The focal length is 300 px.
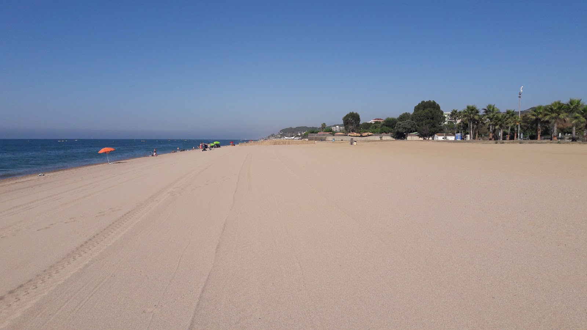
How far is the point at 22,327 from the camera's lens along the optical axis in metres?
2.56

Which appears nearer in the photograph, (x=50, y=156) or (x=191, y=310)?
(x=191, y=310)

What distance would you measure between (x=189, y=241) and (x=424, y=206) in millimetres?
4499

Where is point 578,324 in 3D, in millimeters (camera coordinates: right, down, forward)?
(2233, 1248, 2350)

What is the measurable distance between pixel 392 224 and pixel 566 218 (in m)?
2.85

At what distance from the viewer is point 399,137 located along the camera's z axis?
71.7 m

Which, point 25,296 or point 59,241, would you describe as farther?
point 59,241

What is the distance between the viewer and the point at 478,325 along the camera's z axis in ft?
7.86

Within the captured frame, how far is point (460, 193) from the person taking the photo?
284 inches

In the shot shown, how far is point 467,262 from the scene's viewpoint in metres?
3.48

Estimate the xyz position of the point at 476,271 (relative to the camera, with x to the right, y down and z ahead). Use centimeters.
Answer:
(199, 116, 327)

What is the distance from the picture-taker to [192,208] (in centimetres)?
668

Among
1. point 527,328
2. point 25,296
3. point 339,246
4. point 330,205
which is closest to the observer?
point 527,328

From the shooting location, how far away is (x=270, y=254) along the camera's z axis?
3930 mm

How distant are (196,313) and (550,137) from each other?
188 ft

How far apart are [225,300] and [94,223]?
4222 mm

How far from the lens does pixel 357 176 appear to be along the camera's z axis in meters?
10.5

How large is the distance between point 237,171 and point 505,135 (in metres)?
65.4

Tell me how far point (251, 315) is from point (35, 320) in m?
1.91

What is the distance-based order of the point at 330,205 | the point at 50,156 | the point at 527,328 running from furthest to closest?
the point at 50,156
the point at 330,205
the point at 527,328

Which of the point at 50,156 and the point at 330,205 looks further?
the point at 50,156

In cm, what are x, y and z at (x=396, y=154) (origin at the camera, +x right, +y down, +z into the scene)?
(779, -82, 2273)

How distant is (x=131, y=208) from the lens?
6.80 m
